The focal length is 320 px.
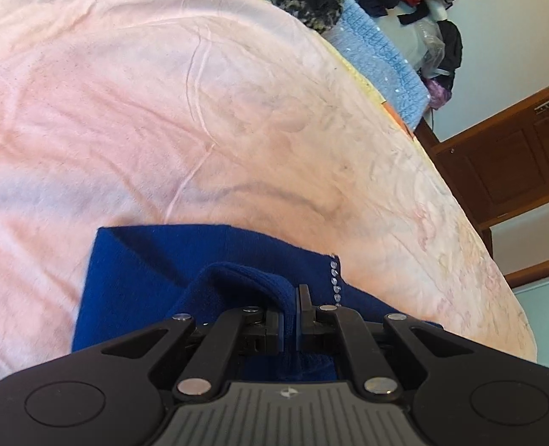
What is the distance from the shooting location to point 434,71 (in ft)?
4.725

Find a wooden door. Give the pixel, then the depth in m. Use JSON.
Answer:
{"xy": [547, 146], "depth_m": 1.607}

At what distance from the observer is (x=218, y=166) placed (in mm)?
206

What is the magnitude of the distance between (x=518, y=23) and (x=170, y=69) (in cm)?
216.1

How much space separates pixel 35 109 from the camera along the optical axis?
138 millimetres

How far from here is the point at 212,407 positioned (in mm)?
55

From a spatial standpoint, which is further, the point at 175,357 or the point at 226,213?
the point at 226,213

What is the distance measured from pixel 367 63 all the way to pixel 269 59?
0.326 metres

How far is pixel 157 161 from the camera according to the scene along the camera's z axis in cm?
17.8

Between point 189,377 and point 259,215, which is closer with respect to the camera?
point 189,377

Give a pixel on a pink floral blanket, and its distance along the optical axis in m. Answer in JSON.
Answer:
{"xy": [164, 105], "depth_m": 0.190}

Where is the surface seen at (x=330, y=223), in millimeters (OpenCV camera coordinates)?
(45, 0, 257)

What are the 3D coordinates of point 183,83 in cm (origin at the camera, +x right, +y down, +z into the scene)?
(-6.5, -9.8, 20.5)

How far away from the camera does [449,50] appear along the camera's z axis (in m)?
1.402

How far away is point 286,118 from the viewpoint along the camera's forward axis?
0.864 feet

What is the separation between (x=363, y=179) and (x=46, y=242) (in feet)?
0.911

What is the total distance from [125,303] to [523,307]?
1.652 metres

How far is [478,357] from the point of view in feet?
0.199

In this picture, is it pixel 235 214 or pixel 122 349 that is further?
pixel 235 214
